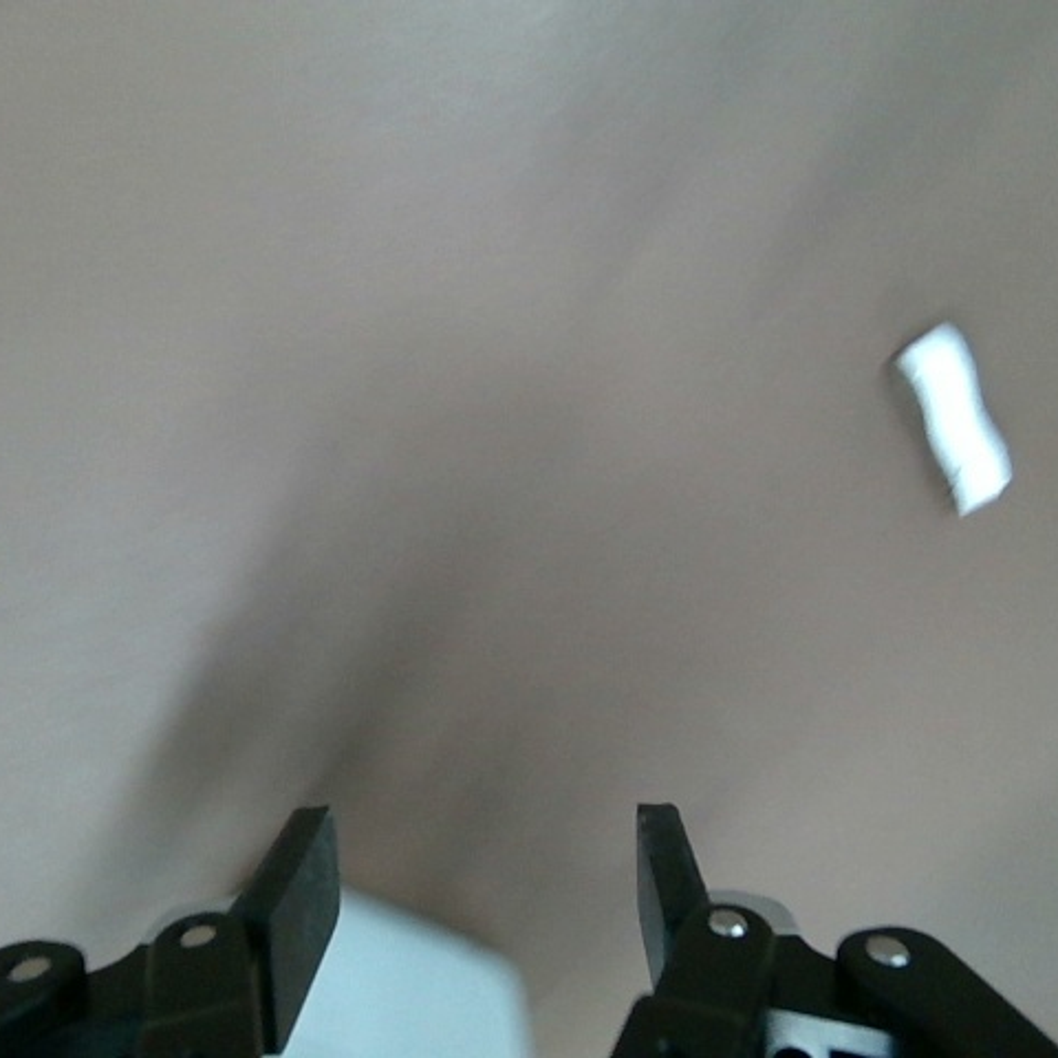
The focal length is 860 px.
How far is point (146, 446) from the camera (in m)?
0.30
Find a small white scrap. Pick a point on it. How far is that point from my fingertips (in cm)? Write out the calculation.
Where the fingertips would meet: at (485, 843), depth ~ 16.4 cm
Small white scrap: at (957, 422), depth ~ 32.7 cm
Forward = object depth - fingertip depth = 32.7 - 16.4 = 16.3 cm
Right of the fingertips ~ 17.1 cm
Down from the fingertips ~ -10.2 cm
Total distance = sqrt(forward**2 + right**2 + down**2) = sqrt(16.3**2 + 17.1**2 + (-10.2)**2) = 25.7 cm
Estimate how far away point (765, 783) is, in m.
0.39
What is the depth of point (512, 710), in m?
0.36
